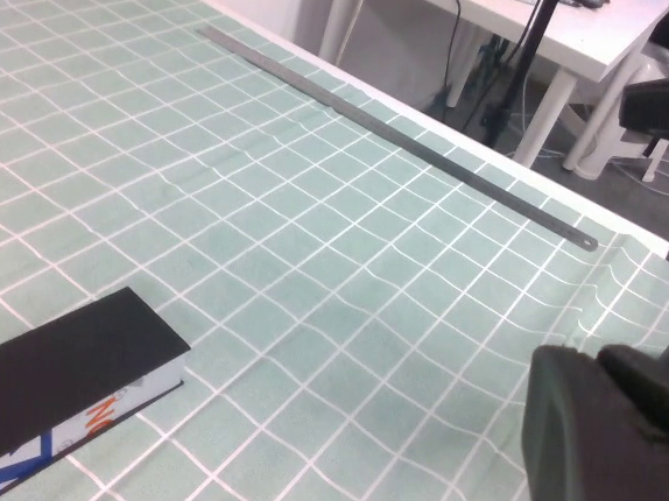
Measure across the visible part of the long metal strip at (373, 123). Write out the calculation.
Real size ~ 48.9 cm
Edges: (202, 28), (596, 248)
Size in the image = sqrt((596 - 202)**2 + (248 - 28)**2) = 451 px
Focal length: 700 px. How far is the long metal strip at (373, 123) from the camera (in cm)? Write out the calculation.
Depth = focal length * real size / size in the image = 700 * 48.9 / 451 = 75.9 cm
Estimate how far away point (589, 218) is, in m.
0.69
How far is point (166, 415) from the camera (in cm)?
42.7
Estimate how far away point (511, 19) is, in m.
1.03
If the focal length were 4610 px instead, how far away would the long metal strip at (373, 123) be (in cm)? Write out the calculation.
Depth = focal length * real size / size in the image = 4610 * 48.9 / 451 = 499.8 cm
